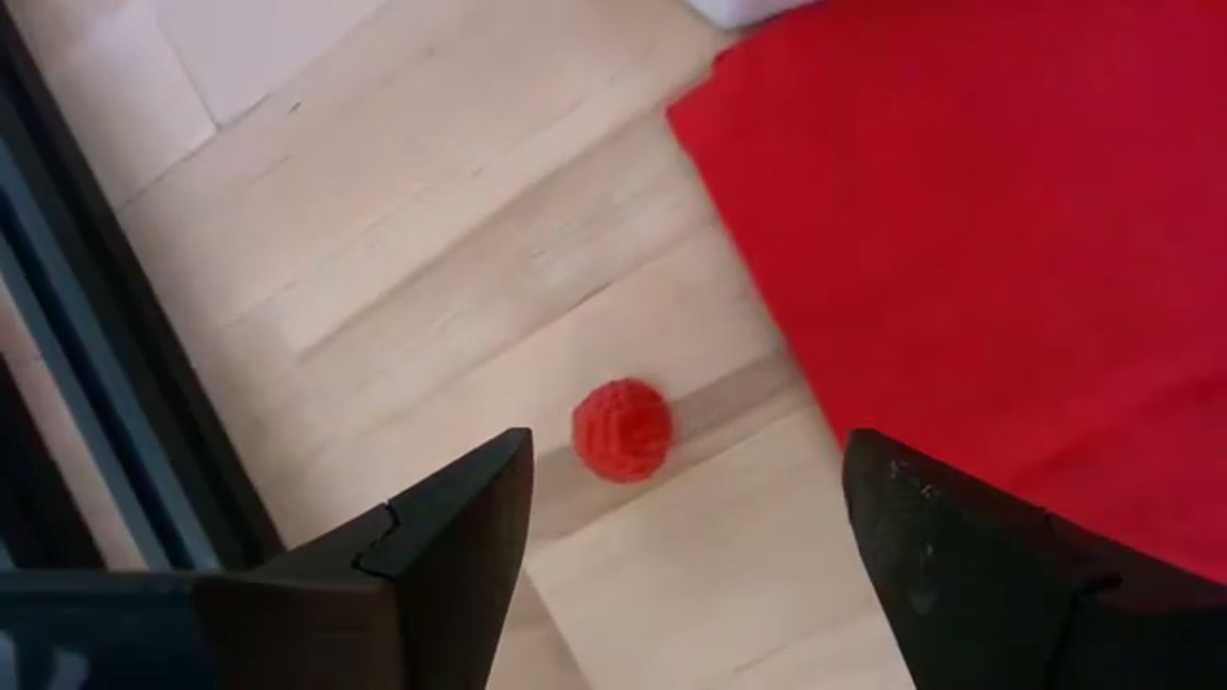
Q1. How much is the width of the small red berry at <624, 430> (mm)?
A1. 23 mm

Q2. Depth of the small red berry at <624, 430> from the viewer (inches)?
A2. 5.2 in

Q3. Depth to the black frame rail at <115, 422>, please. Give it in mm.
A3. 148 mm

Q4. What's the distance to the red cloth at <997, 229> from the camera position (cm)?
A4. 12.9 cm

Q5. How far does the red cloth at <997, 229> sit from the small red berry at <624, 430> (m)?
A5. 0.089 m

